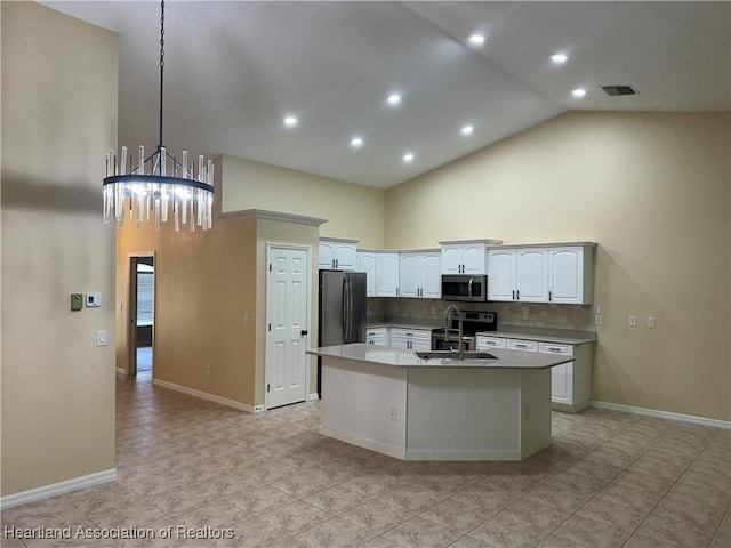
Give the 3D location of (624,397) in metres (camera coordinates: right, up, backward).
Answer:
(3.16, -1.52, -6.22)

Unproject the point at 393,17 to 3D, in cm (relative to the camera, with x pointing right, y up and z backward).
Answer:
(23, 214, -425)

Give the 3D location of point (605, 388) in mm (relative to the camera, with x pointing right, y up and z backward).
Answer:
(3003, -1434, -6355)

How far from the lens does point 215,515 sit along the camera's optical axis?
134 inches

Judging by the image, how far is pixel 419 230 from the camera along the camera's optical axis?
27.9 feet

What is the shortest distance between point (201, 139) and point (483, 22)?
357 cm

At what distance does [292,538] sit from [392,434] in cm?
159

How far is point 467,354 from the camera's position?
15.6 ft

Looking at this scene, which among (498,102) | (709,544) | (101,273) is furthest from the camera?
(498,102)

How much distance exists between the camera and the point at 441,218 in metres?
8.17

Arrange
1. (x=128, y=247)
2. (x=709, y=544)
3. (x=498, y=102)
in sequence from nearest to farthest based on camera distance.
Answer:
(x=709, y=544)
(x=498, y=102)
(x=128, y=247)

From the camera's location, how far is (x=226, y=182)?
22.0ft

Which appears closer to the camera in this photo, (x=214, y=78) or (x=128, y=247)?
(x=214, y=78)

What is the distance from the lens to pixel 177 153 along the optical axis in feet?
21.2

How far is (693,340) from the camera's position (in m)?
5.74

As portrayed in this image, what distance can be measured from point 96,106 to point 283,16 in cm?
163

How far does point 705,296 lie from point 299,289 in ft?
15.4

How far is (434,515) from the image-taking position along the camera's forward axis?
341 centimetres

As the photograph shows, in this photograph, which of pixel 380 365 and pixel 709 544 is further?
pixel 380 365

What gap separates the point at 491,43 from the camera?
183 inches

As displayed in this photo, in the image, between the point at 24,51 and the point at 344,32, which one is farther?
the point at 344,32

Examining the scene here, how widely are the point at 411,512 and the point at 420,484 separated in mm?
472

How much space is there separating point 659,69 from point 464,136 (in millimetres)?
2829
